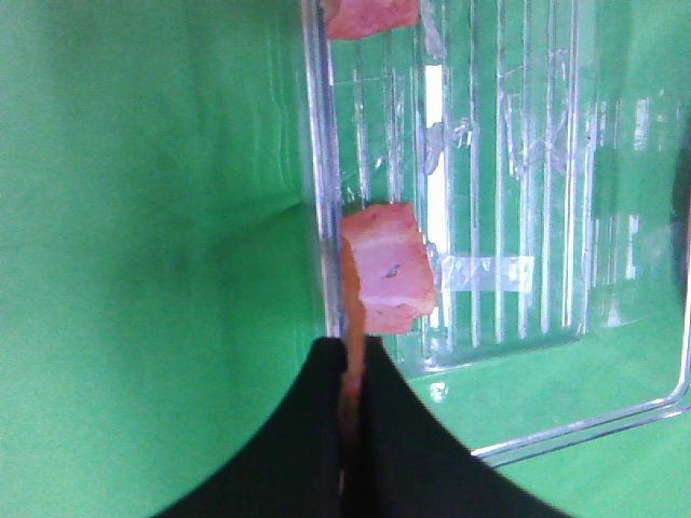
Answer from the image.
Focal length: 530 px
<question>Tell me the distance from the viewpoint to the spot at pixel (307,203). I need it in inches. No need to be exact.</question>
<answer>Approx. 7 in.</answer>
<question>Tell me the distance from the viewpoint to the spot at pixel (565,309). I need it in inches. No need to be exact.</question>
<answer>Approx. 9 in.</answer>
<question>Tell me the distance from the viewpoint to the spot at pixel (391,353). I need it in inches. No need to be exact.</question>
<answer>Approx. 8 in.</answer>
